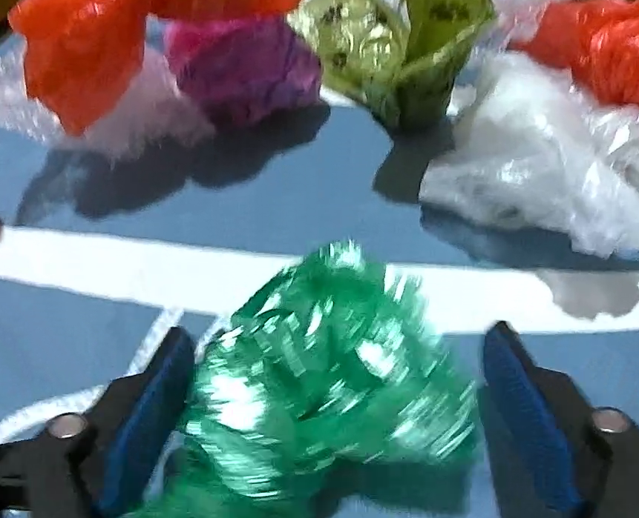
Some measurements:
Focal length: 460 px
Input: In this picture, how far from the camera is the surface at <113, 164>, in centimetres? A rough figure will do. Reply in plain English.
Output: Seen from the camera, the surface at <113, 164> lies at a depth of 20 centimetres.
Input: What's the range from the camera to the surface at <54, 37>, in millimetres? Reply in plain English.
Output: The camera sees the surface at <54, 37> at a depth of 129 millimetres.
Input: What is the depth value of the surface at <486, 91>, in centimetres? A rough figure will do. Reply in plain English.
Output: The distance from the camera to the surface at <486, 91> is 16 centimetres.
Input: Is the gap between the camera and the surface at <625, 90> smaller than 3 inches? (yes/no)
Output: no
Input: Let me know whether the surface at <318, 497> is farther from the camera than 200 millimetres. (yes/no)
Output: no
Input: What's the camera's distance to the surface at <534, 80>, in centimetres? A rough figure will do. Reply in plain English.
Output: The distance from the camera to the surface at <534, 80> is 15 centimetres.
